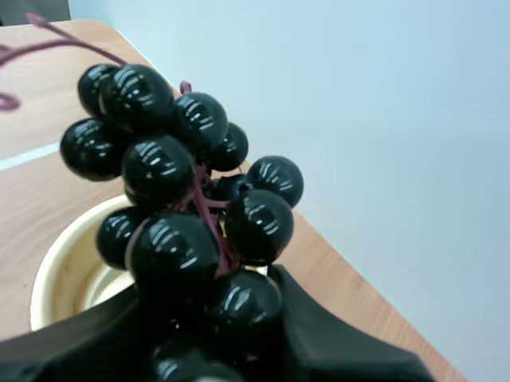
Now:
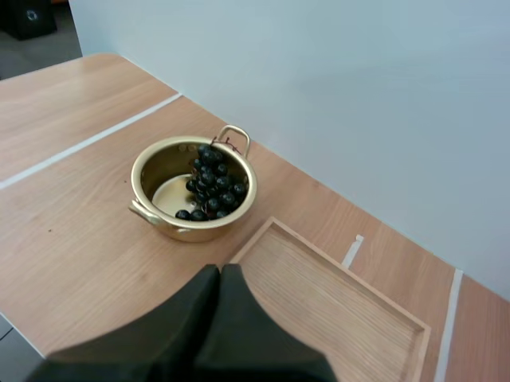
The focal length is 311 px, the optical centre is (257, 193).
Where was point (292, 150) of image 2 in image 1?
[332, 222]
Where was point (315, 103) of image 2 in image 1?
[394, 171]
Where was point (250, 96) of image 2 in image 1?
[287, 132]
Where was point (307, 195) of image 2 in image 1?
[343, 300]
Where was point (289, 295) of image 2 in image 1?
out of view
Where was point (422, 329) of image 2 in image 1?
out of view
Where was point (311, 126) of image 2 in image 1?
[375, 201]
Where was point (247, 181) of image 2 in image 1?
hidden
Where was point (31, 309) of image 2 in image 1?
out of view
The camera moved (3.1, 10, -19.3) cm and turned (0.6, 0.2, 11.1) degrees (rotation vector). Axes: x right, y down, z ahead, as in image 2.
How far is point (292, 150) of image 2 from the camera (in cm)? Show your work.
Same point in image 1: (332, 222)
Lens distortion: small
Corrected for the turn = (332, 222) rotated by (-0.6, -0.2, -11.1) degrees = (335, 210)
Disparity in y = 210 - 150 = 60 px
Pixels from centre = 210 - 193 = 17 px
Depth = (focal length × move down - pixels from centre × move ahead) / disparity = (311 × 10 - 17 × (-19.3)) / 60 = (3110 - (-328.1)) / 60 = 3438.1 / 60 = 57.3 cm
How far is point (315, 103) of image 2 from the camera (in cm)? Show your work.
Same point in image 1: (394, 171)
Lens distortion: small
Corrected for the turn = (394, 171) rotated by (-0.6, -0.2, -11.1) degrees = (386, 148)
Disparity in x = 386 - 315 = 71 px
Pixels from centre = 386 - 257 = 129 px
Depth = (focal length × move right - pixels from centre × move ahead) / disparity = (311 × 3.1 - 129 × (-19.3)) / 71 = (964.1 - (-2489.7)) / 71 = 3453.8 / 71 = 48.6 cm
